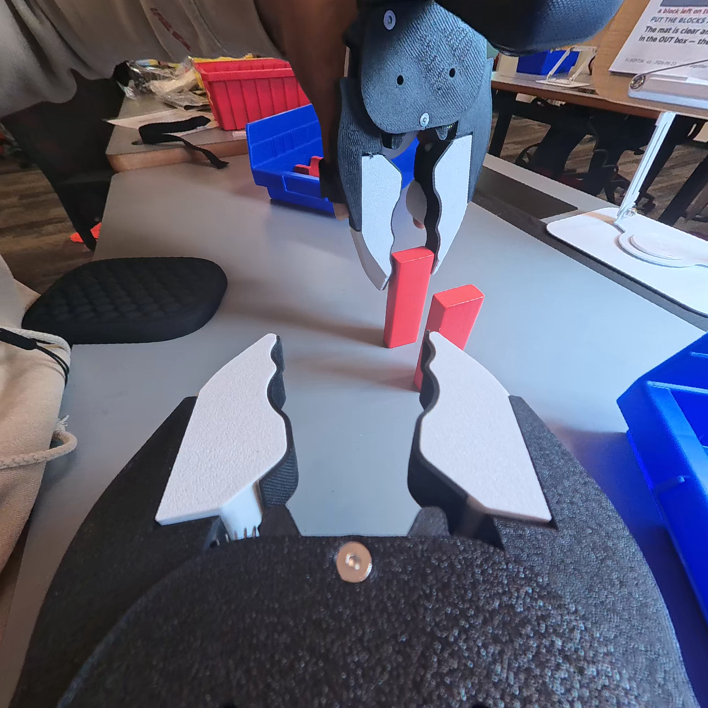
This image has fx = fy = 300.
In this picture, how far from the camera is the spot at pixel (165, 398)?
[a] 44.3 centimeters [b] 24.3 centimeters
b

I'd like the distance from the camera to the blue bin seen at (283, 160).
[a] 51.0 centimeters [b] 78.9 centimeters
a

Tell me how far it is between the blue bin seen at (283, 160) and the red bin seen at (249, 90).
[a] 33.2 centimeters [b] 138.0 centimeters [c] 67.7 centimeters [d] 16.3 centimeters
a

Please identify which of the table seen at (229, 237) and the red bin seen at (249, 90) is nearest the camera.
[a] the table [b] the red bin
a

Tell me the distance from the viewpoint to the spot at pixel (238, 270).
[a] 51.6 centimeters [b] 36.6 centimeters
b

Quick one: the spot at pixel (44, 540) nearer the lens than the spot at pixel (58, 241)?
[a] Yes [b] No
a

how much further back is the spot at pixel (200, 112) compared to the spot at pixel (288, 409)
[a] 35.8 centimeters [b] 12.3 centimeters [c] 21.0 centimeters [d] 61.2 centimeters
d

